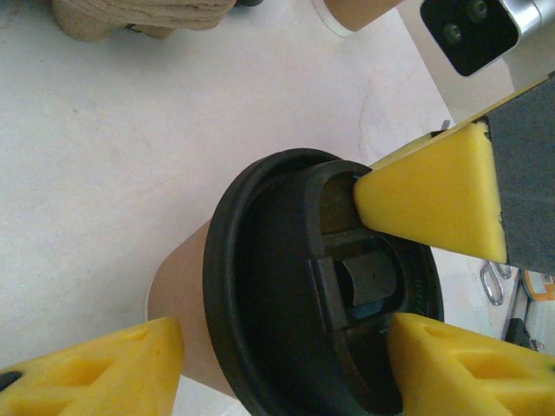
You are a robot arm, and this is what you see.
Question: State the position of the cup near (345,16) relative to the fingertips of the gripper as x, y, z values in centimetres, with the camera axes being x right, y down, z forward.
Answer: (6.6, -22.4, 24.3)

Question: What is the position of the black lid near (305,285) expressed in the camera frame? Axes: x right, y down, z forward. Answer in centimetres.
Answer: (0.6, 1.7, 7.5)

